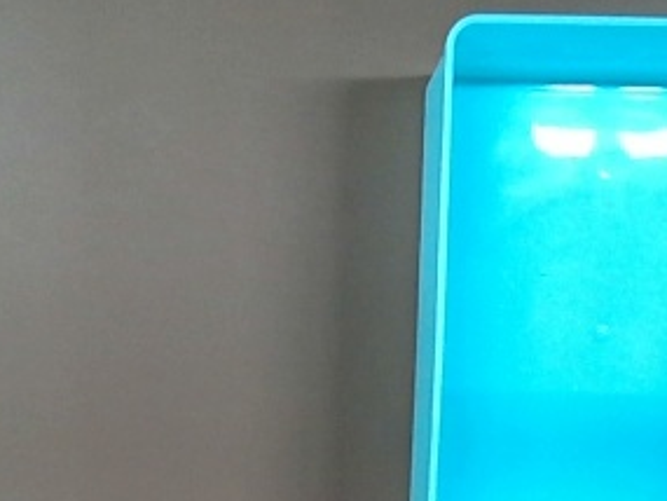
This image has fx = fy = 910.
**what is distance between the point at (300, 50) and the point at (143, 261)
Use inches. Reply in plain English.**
The point at (300, 50) and the point at (143, 261) are 6 inches apart.

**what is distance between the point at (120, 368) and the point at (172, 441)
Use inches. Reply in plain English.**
The point at (120, 368) and the point at (172, 441) are 2 inches apart.

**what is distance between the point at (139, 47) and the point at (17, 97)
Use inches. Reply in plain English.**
The point at (139, 47) and the point at (17, 97) are 3 inches apart.

